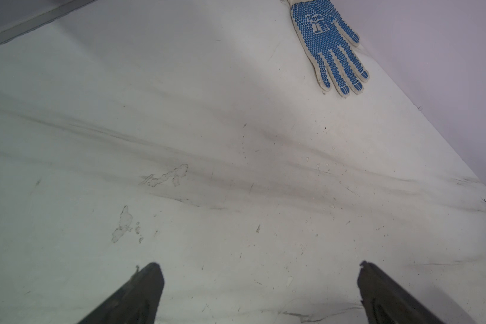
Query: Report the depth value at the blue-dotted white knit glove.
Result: approx. 354 millimeters
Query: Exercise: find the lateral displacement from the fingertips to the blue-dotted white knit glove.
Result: right 101 millimeters
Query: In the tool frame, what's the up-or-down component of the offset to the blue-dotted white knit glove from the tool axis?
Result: up 126 millimeters
